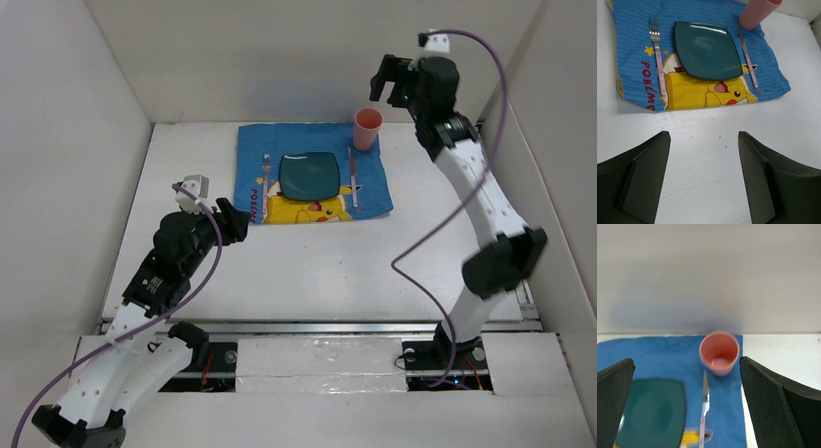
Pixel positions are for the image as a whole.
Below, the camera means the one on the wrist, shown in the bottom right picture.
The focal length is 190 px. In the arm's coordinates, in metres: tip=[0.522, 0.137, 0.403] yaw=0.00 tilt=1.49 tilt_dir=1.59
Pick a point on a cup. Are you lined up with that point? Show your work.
Cup: at (719, 353)
Spot straight below the gripper: (722, 429)
Offset right in the image ≈ 0.013 m
Offset up in the image ≈ 0.185 m
Image right, in the arm's axes = (cos(yaw), sin(yaw)) = (cos(0.00), sin(0.00)) = (1.000, 0.000)
Image up, in the arm's axes = (-sin(yaw), cos(yaw)) = (0.000, 1.000)
Move = offset right × image right + offset up × image up = 0.013 × (1.000, 0.000) + 0.185 × (0.000, 1.000) = (0.013, 0.185) m
New position = tip + move = (0.522, 0.137) + (0.013, 0.185) = (0.535, 0.322) m
Distance to move = √(0.013² + 0.185²) = 0.185 m
Lined up (within 0.02 m)? 0.185 ≥ 0.02, so no
